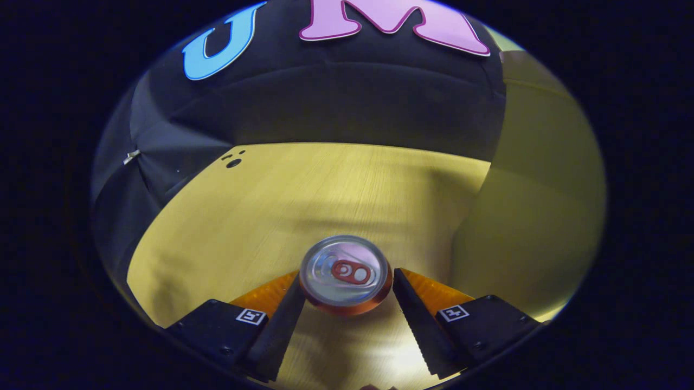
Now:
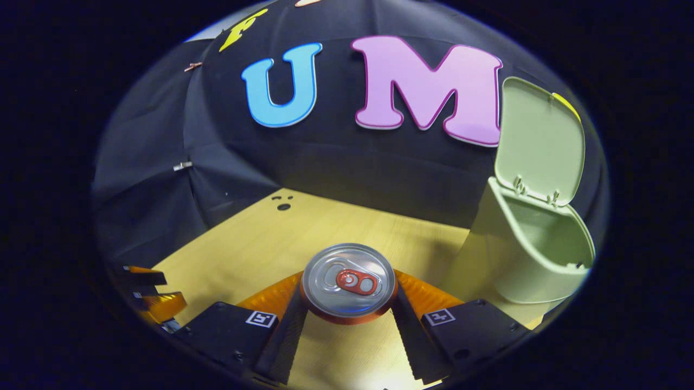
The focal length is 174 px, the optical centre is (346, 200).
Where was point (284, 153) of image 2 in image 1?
[225, 100]
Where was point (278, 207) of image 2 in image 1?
[228, 165]
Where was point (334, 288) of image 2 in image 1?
moved
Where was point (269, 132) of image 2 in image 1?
[205, 85]
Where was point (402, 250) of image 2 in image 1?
[390, 183]
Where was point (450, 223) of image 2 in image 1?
[444, 151]
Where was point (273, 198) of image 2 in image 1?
[223, 158]
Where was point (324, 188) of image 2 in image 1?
[277, 130]
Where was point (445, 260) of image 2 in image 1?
[453, 193]
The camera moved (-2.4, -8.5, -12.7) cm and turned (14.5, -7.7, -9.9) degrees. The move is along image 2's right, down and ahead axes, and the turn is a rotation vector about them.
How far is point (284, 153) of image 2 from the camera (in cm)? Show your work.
Match in image 1: (225, 100)
Lens distortion: too large to triangulate
Depth ≈ 55.4 cm
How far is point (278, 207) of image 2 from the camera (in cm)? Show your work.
Match in image 1: (228, 165)
Lens distortion: too large to triangulate
Depth ≈ 64.6 cm
